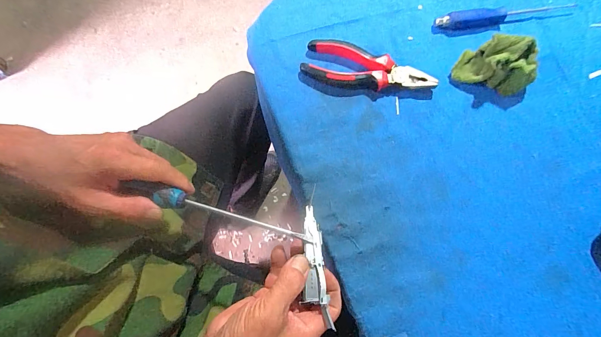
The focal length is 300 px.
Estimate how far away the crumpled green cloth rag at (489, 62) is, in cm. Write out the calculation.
Edges: (451, 68), (537, 68)
Physical span across the line of sight: about 10.2 cm
Apparent span = 537 - 451 = 86 px
Depth = focal length * physical span / apparent span = 300 * 10.2 / 86 = 35.6 cm
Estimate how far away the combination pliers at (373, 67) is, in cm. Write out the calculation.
Edges: (306, 46), (437, 85)
Physical span across the line of sight: about 16.6 cm
Apparent span = sqrt((437 - 306)^2 + (85 - 46)^2) = 137 px
Depth = focal length * physical span / apparent span = 300 * 16.6 / 137 = 36.4 cm
